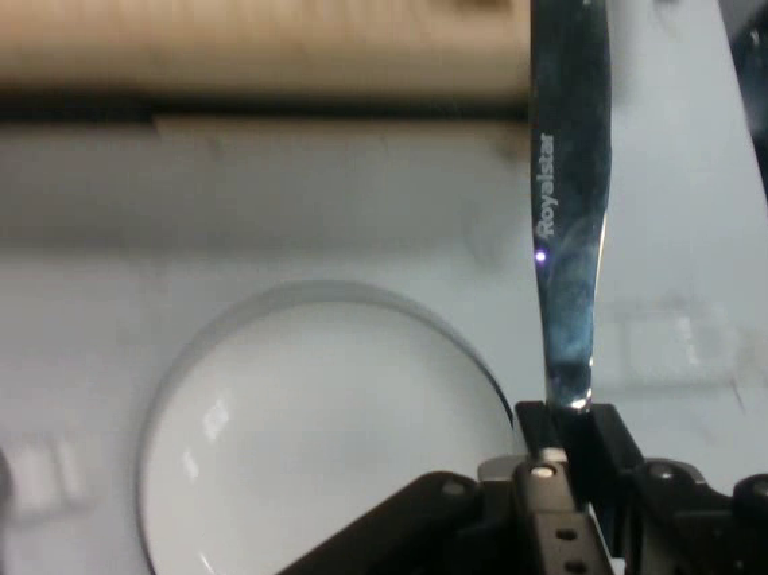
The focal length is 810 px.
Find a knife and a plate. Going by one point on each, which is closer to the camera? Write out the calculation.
Knife: at (566, 234), depth: about 16.5 cm
Plate: at (322, 451), depth: about 40.1 cm
Depths: 16.5 < 40.1
Answer: knife
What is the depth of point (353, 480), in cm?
39.9
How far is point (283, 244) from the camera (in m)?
0.422
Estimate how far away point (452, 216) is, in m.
0.425
